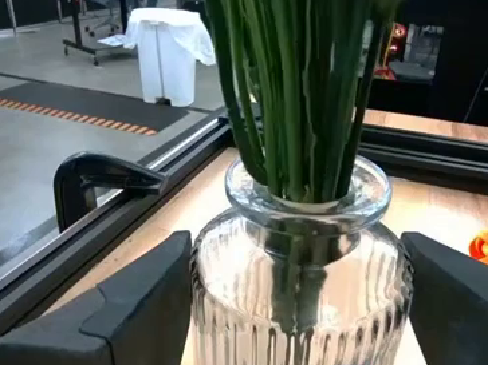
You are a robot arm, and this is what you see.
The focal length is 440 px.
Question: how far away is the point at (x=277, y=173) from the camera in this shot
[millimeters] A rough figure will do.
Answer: 86 mm

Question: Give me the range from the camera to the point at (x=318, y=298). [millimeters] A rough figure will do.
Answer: 87 mm

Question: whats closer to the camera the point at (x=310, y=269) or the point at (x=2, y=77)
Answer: The point at (x=310, y=269)

